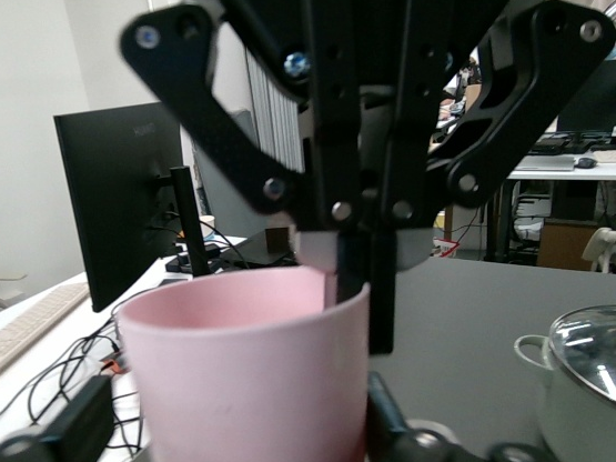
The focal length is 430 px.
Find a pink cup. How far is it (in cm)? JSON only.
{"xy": [250, 373], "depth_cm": 10.0}
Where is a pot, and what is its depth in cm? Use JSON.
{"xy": [575, 367], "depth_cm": 46.3}
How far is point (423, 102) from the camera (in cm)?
11.1
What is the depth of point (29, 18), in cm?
217.1
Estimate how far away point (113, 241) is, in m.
0.749
